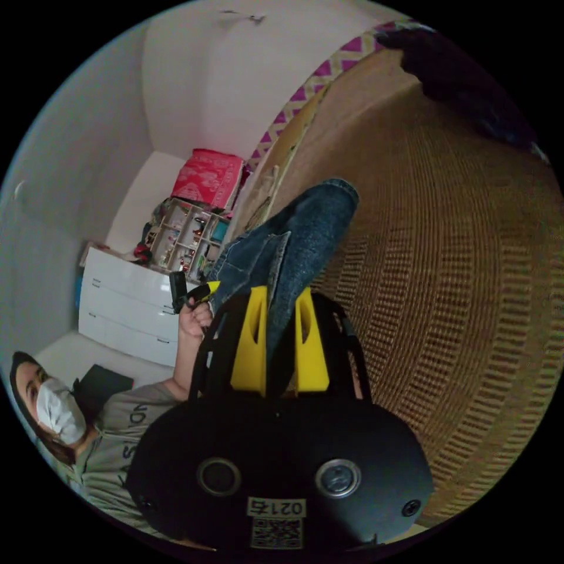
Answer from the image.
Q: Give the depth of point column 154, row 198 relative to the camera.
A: 2.21 m
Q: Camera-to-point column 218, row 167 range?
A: 2.12 m
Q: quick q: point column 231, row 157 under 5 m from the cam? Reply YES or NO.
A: YES
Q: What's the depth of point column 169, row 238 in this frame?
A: 2.42 m
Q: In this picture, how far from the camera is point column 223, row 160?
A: 2.10 m
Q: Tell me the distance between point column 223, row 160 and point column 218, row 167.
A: 0.14 m
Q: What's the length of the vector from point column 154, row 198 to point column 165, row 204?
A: 0.34 m
